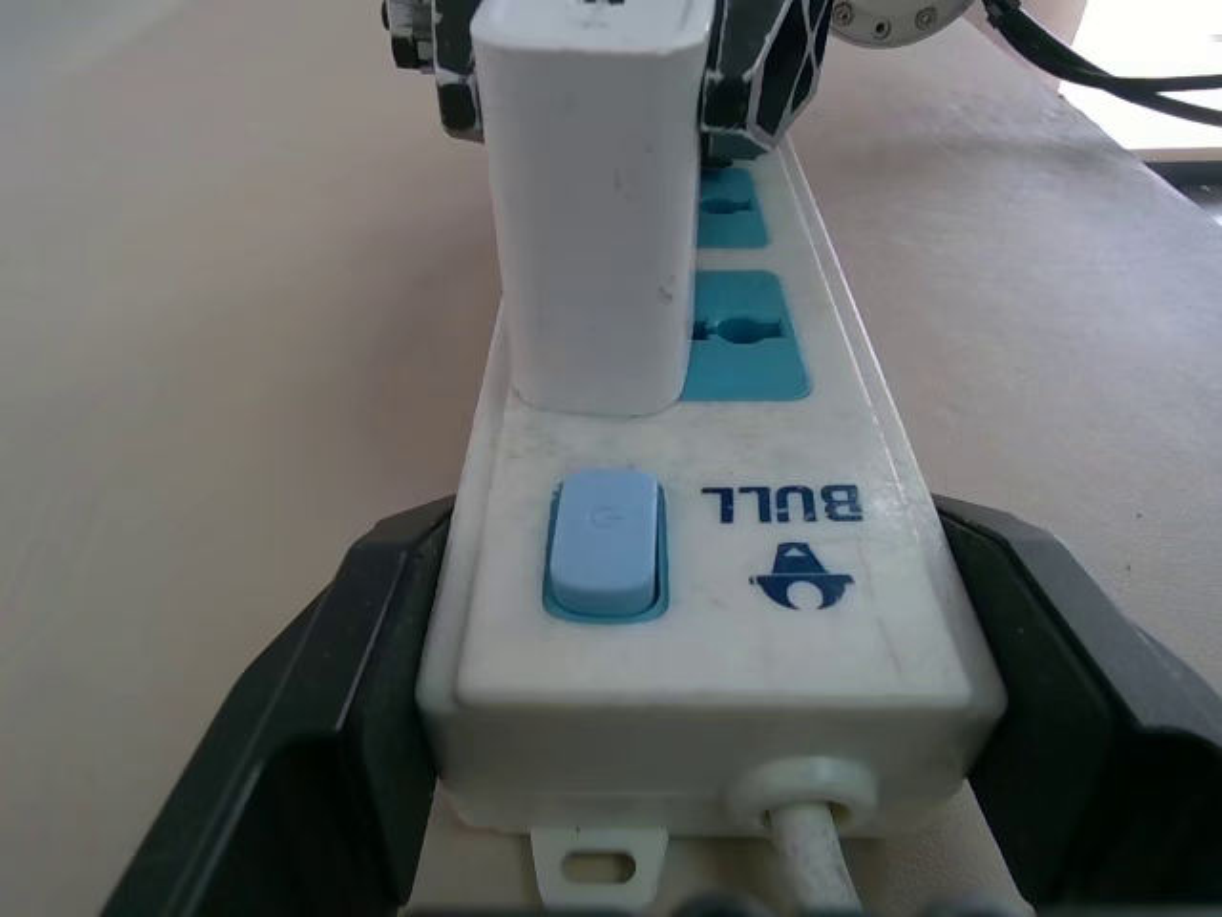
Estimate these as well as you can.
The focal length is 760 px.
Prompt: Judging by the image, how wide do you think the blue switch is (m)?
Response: The blue switch: about 0.012 m.

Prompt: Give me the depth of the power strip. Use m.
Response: Maybe 0.081 m.

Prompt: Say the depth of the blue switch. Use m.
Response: Looks like 0.080 m.

